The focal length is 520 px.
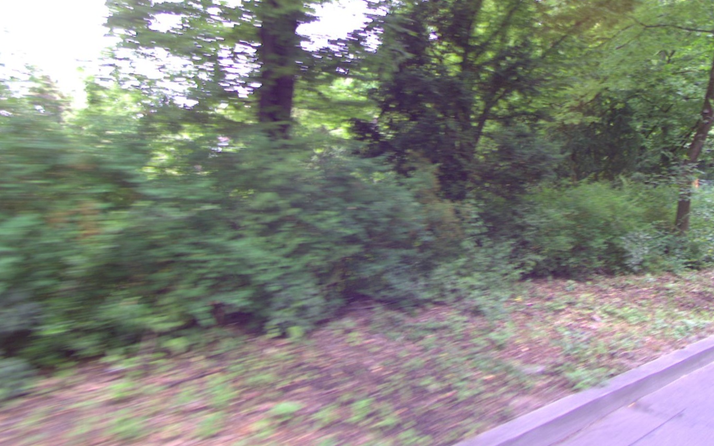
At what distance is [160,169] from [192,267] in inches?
45.5

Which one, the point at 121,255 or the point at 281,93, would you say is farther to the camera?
the point at 281,93

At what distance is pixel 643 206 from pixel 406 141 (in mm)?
5016

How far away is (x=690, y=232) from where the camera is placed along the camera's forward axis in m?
11.4

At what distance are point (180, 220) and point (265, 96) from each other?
281 centimetres

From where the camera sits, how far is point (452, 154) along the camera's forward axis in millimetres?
9579

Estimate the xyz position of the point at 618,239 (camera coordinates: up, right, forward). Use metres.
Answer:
(-0.27, 4.56, 9.50)

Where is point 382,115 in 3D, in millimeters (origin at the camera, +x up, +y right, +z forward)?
(1786, 432, 8963)

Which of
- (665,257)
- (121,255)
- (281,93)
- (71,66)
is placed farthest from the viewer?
(665,257)

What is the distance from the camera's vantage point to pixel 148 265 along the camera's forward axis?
4271 millimetres

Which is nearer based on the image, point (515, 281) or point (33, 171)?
point (33, 171)

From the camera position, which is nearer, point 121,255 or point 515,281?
point 121,255

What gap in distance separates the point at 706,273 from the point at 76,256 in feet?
35.1

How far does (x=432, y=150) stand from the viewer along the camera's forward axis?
9.16 meters

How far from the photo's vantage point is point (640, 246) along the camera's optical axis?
32.1ft

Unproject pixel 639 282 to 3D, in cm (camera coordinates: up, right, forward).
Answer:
(-90, 448, 869)

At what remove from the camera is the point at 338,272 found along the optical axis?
5537mm

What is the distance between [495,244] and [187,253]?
5454mm

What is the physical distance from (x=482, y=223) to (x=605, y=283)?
2.10 m

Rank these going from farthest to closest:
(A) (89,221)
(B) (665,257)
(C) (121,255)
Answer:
(B) (665,257)
(C) (121,255)
(A) (89,221)

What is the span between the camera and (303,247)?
506 centimetres

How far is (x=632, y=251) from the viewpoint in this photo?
9652 mm

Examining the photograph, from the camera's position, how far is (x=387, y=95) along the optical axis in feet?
28.1
